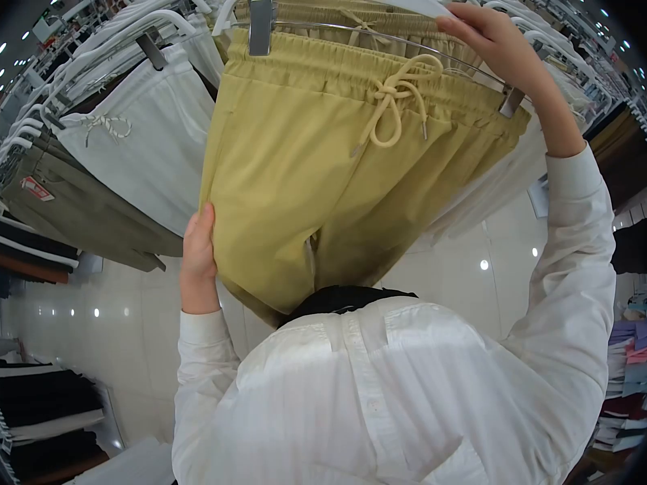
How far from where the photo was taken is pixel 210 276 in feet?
1.041

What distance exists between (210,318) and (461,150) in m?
0.404

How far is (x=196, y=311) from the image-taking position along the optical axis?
0.308 m

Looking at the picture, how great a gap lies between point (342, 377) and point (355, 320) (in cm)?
8.8

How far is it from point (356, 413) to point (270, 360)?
3.95 inches

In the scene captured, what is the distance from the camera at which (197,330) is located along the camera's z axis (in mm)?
306

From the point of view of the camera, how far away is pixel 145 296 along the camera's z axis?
4.547 feet

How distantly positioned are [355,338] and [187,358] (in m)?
0.250

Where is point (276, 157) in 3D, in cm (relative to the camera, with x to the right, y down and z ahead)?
(-4.5, -8.3, 23.0)

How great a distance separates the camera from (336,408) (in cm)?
16.9

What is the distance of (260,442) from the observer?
0.504 feet

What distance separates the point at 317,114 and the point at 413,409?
0.875ft

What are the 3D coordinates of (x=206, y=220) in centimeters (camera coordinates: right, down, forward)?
(-13.0, -2.5, 25.4)

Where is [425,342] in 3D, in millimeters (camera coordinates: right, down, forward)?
(93, 89, 199)

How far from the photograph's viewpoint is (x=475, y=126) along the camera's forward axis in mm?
219

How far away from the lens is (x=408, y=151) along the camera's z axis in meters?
0.269

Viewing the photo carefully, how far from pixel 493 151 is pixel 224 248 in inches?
13.97

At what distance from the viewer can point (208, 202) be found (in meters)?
0.253

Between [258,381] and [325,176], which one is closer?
[258,381]
